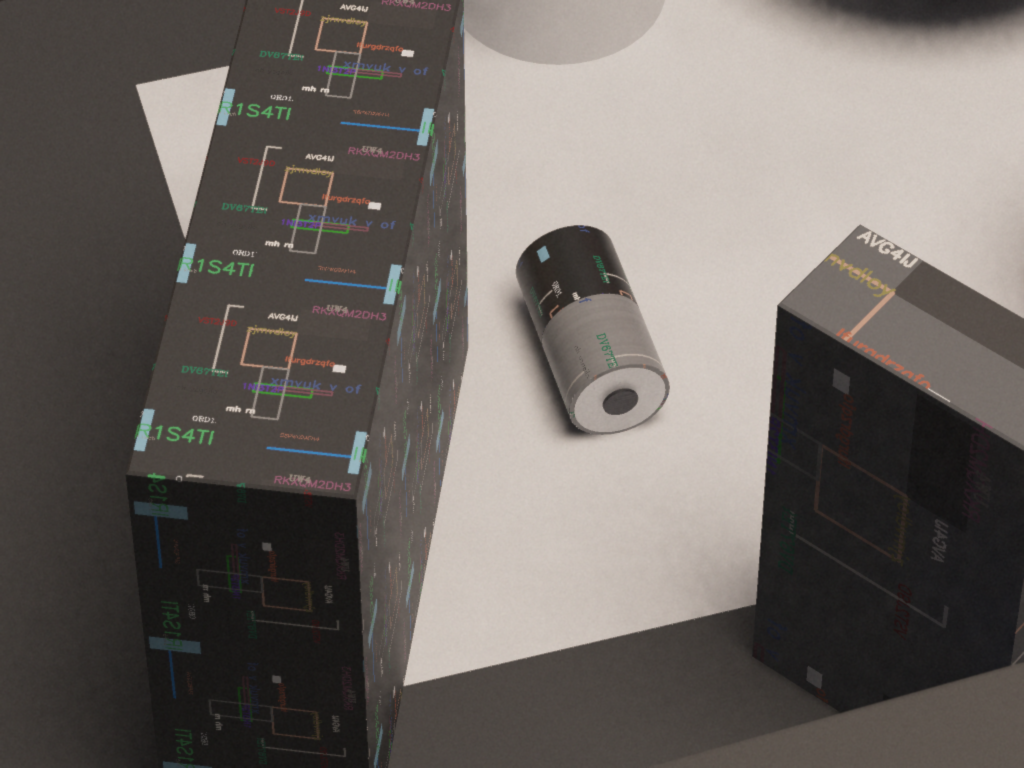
Could you check which is nearer to the camera, point column 240, row 342 or the battery located at column 592, row 330? -> Point column 240, row 342
Could you check which is nearer to the camera, point column 690, row 158 or point column 948, row 335? -> Point column 948, row 335
Based on this photo, what's the distance between point column 852, row 61 and point column 419, row 566? I need it in feet. No need to be exact. -> 1 ft
Would you say point column 419, row 566 sits under 7.8 ft away from the camera? -> Yes
Measure the straight-line distance from point column 948, row 335 to point column 690, row 158. I need it in feet. No need to be exact. -> 1 ft
Let me know the depth of point column 500, row 46. I need it in feet. No need to be exact. -> 5 ft
